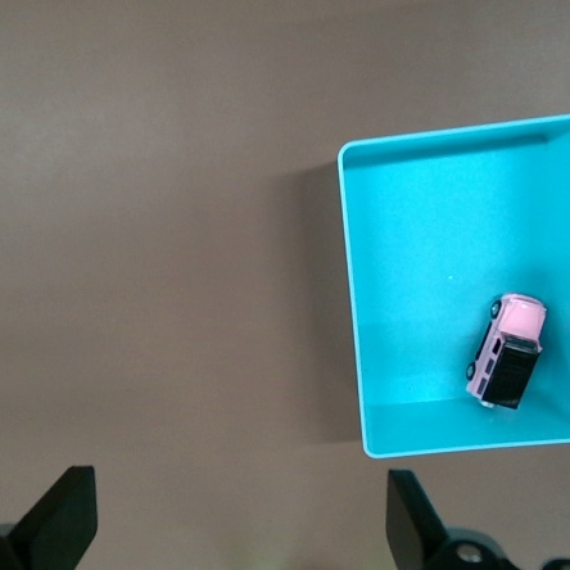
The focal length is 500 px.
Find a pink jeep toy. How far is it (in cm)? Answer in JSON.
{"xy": [500, 371], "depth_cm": 50.5}
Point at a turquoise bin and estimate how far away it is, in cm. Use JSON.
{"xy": [462, 217], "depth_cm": 52.3}
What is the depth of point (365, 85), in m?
0.50
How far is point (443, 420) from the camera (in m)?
0.52
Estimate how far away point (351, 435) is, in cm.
59.1
